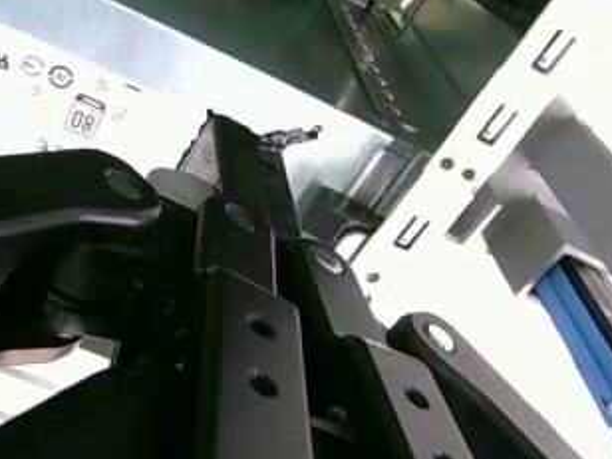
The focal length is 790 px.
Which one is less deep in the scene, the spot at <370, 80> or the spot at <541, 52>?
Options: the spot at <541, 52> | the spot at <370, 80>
the spot at <541, 52>
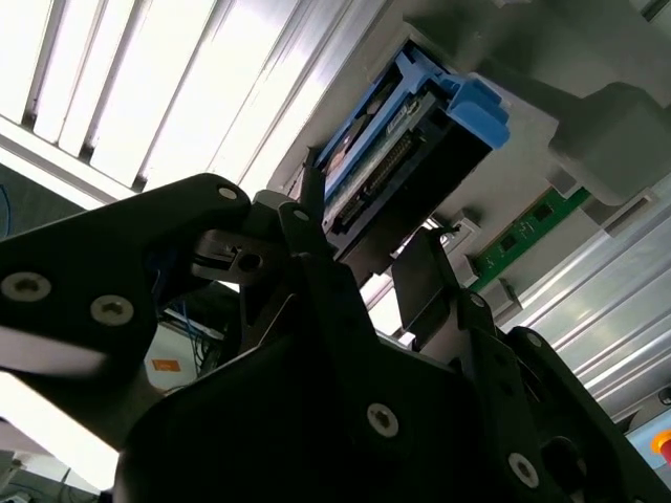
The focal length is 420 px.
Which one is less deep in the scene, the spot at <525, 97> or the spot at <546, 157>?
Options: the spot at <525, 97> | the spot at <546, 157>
the spot at <525, 97>
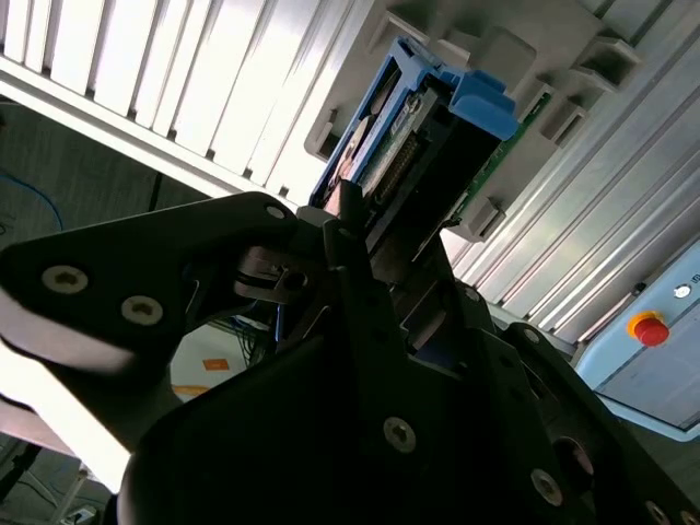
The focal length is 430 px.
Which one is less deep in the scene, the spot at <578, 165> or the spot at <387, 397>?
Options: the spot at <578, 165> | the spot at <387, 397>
the spot at <387, 397>
